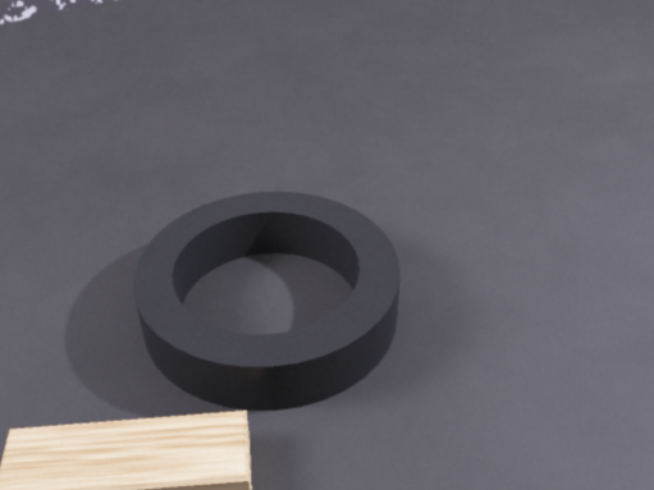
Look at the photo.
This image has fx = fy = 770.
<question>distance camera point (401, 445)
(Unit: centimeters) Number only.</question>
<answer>27.3</answer>
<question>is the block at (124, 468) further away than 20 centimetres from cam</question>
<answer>yes</answer>
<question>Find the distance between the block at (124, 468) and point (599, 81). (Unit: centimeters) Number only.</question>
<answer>37.0</answer>
